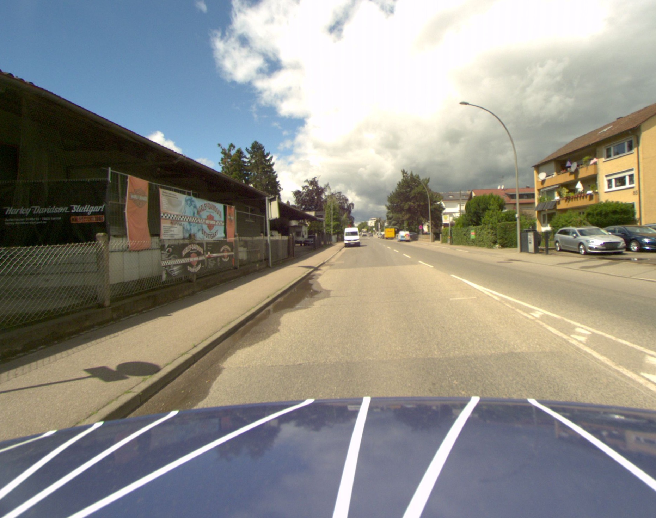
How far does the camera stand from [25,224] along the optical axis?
23.9ft

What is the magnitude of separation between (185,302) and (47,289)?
8.64ft

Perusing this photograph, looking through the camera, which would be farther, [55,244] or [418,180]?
[418,180]

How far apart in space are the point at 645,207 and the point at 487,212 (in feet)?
38.3

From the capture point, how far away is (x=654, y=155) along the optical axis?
2139 centimetres

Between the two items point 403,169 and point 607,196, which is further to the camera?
point 403,169

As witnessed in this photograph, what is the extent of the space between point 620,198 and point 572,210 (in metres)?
3.77

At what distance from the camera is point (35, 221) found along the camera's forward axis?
7525mm

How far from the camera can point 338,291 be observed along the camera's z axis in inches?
381

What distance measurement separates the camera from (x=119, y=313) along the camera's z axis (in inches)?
252

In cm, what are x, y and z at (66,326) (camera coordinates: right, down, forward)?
(-429, 110, 606)

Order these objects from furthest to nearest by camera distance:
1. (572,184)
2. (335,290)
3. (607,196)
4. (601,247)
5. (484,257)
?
(572,184) > (607,196) > (484,257) > (601,247) > (335,290)

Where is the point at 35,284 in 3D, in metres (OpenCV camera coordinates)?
(-6.12, 0.50, 7.75)

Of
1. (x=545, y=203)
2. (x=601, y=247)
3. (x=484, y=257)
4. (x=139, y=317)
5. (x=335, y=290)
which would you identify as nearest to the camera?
(x=139, y=317)

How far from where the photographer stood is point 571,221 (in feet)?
88.8

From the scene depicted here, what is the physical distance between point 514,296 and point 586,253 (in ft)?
38.7

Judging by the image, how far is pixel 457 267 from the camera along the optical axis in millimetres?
13987

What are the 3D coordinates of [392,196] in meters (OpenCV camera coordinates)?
(12.01, -11.35, 56.48)

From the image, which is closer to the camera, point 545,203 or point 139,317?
point 139,317

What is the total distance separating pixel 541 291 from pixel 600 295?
1274mm

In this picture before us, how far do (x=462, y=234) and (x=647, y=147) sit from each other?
625 inches

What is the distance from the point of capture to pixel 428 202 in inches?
2054

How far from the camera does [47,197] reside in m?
7.51
